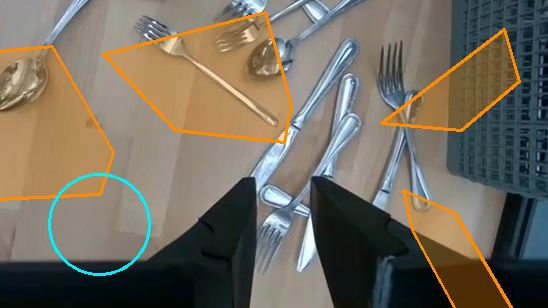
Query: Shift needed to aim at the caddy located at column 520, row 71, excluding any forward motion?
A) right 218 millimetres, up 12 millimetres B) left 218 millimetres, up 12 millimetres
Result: A
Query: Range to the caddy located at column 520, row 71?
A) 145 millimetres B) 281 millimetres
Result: B
